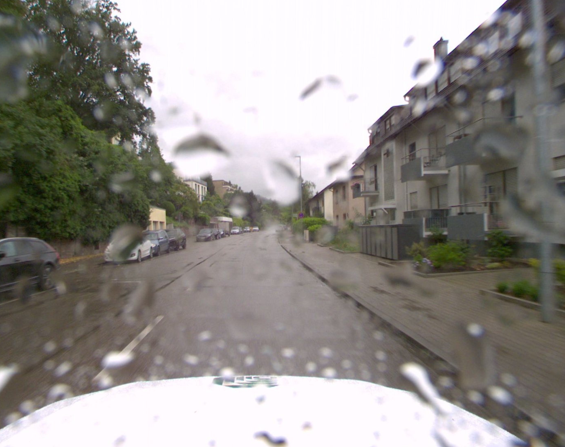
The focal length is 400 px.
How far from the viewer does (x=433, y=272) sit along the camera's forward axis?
38.6ft

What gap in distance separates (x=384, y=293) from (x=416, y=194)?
16219 mm

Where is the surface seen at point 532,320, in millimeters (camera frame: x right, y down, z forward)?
(3697, 1432, 6386)

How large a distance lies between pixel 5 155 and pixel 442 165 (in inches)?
714

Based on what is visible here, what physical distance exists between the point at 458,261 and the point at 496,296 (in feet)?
14.1

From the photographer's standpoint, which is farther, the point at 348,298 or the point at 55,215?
the point at 55,215

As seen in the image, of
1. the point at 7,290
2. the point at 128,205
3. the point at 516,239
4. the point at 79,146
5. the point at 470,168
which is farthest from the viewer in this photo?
the point at 128,205

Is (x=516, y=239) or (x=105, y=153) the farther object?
(x=105, y=153)

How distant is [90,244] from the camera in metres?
24.7

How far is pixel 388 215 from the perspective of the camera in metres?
26.7

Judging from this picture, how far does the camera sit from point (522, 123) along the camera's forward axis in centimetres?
1438

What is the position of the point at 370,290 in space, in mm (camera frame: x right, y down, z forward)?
(1979, 1540, 9486)

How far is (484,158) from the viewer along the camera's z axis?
51.4 ft

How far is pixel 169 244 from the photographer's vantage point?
26008mm

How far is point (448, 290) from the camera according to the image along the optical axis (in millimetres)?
8989

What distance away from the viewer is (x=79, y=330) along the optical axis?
5958 millimetres

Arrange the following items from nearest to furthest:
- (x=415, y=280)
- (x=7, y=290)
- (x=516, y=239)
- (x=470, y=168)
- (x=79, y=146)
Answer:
(x=7, y=290)
(x=415, y=280)
(x=516, y=239)
(x=470, y=168)
(x=79, y=146)

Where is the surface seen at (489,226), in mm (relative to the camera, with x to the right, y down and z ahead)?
(6904, 128, 14331)

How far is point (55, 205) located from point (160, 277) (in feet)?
31.2

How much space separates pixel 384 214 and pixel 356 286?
18.2 m

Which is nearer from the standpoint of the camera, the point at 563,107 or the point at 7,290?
the point at 7,290

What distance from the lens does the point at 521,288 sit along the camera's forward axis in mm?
7758

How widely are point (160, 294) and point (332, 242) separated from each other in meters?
19.8
